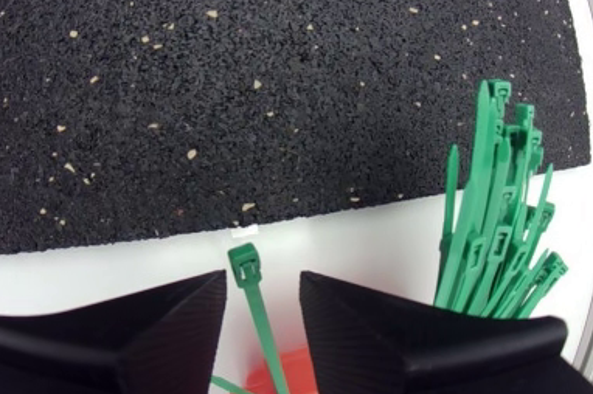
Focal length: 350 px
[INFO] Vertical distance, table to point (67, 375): 0.14 m.
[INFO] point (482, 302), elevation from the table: 0.09 m.
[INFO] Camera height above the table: 0.18 m.
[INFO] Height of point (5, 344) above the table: 0.14 m.
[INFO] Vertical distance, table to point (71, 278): 0.00 m.
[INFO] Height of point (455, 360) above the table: 0.15 m.
